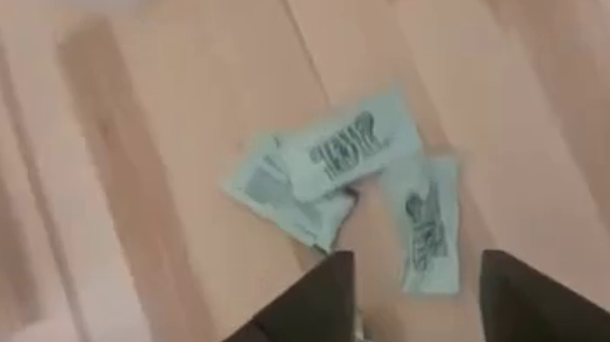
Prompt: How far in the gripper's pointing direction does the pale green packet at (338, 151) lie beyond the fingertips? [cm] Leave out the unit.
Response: 15.7

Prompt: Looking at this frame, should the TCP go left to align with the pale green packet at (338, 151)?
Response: yes

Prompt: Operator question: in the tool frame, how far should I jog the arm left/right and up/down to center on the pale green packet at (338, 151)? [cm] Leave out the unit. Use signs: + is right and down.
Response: -2.4, 2.7

